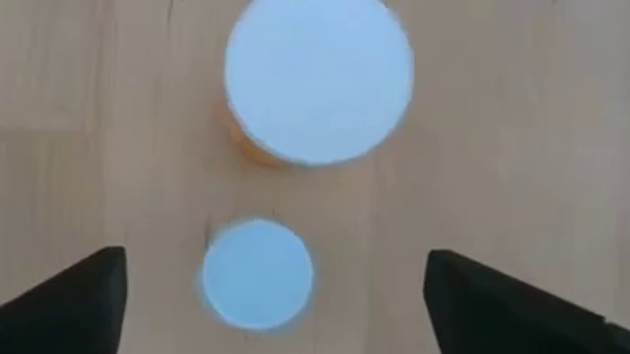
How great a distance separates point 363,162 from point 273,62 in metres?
0.08

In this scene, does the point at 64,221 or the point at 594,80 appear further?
the point at 594,80

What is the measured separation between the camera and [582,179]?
214 millimetres

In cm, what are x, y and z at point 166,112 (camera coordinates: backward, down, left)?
(-18.5, -2.3, 5.3)

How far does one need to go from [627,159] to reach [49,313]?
0.21m

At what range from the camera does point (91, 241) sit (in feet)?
0.58

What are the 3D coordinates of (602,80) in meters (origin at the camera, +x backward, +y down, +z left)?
(-0.218, -0.035, -0.105)

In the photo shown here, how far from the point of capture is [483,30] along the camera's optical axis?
0.691 feet

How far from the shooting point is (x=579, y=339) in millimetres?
73

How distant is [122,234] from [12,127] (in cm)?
5.4

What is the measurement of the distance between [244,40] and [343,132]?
1.25 inches

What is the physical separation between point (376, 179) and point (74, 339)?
0.14 m

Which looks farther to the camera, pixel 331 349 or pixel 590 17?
pixel 590 17

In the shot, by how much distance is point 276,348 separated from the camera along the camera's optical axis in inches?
7.42

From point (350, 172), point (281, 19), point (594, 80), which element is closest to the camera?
point (281, 19)

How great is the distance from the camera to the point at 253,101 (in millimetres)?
125

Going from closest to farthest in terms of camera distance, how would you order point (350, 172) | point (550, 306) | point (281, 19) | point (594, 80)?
point (550, 306)
point (281, 19)
point (350, 172)
point (594, 80)

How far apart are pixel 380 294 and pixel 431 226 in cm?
3.1

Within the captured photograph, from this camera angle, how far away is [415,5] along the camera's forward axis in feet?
0.68

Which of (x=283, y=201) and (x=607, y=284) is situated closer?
(x=283, y=201)

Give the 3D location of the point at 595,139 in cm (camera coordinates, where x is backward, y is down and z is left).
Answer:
(-21.6, -1.4, -10.1)

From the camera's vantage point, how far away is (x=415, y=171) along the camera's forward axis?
0.20m

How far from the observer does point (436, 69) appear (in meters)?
0.21
